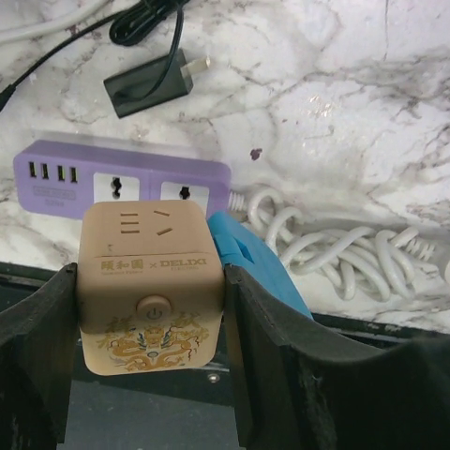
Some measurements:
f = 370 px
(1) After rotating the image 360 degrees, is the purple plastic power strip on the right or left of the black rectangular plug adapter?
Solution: left
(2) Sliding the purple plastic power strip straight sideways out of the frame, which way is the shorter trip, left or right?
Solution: left
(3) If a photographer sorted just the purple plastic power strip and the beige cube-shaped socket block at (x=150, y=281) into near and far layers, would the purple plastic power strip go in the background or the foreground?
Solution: the background
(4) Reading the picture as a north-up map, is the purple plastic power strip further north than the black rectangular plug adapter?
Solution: no
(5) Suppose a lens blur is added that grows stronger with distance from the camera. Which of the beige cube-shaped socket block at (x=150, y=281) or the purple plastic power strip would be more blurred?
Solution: the purple plastic power strip
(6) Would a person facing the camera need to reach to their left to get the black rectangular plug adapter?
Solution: no
